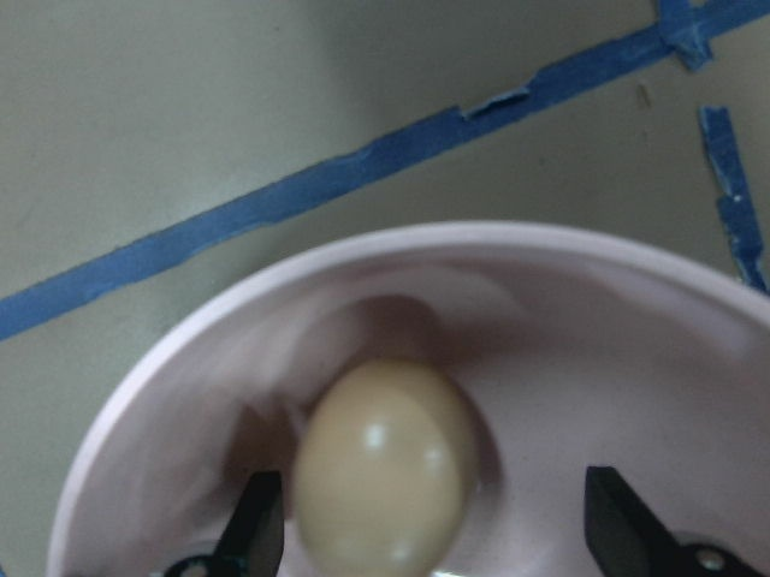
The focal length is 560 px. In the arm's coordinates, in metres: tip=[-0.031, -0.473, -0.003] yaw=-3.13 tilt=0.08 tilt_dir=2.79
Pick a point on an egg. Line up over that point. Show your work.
Egg: at (379, 470)
Spot straight below the gripper: (431, 490)
Gap right in the picture ≈ -0.015 m
Gap up in the picture ≈ 0.013 m
Picture right, in the arm's axes = (cos(yaw), sin(yaw)) = (cos(-3.13), sin(-3.13)) = (-1.000, -0.012)
Picture up, in the arm's axes = (-sin(yaw), cos(yaw)) = (0.012, -1.000)
Move = gap right * picture right + gap up * picture up = -0.015 * (-1.000, -0.012) + 0.013 * (0.012, -1.000) = (0.015, -0.013) m
Goal = tip + move = (-0.031, -0.473) + (0.015, -0.013) = (-0.016, -0.486) m
Distance to move = sqrt(0.015^2 + (-0.013)^2) = 0.01985 m
Lined up to begin with (within 0.02 m)? 0.01985 < 0.02, so yes
